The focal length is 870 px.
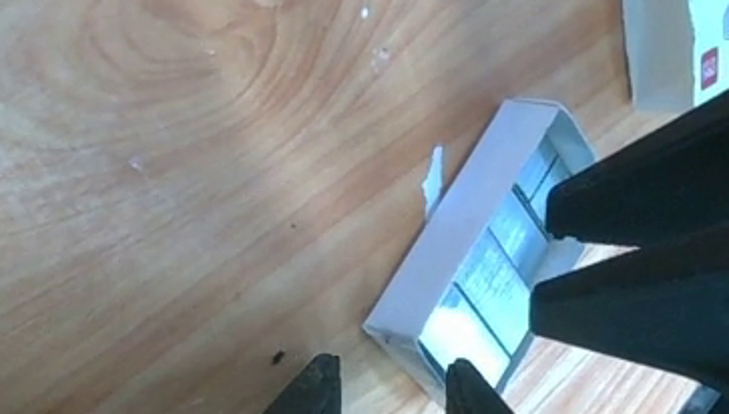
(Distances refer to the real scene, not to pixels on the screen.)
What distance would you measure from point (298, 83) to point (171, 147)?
2.4cm

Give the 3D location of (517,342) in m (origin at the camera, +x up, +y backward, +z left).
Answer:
(-0.027, -0.167, -0.030)

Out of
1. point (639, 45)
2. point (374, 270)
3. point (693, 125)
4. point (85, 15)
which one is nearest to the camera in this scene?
point (85, 15)

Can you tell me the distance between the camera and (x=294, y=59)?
13.7 centimetres

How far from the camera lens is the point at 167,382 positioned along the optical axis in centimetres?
13.0

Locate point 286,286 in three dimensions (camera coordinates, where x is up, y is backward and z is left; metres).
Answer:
(-0.013, -0.143, 0.013)

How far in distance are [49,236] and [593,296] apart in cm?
8.0

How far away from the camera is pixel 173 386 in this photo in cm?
13.1

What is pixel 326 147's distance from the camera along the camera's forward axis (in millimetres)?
144

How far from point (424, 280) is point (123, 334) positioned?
5.5 cm

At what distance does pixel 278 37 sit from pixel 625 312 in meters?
0.07

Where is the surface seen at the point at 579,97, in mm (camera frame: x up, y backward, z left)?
(24, -192, -47)

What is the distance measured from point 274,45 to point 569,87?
79 mm

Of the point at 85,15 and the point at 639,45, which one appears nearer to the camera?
the point at 85,15

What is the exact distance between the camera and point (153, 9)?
0.12 meters

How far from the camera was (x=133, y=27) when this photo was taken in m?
0.12

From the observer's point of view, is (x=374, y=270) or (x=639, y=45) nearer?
(x=374, y=270)

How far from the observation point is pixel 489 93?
170mm

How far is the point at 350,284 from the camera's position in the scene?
0.15 m

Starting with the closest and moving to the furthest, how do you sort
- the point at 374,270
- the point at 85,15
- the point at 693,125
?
the point at 85,15 → the point at 693,125 → the point at 374,270

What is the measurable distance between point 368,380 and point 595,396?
0.08 m

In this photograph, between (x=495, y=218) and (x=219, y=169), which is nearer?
(x=219, y=169)

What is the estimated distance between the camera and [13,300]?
11.2cm
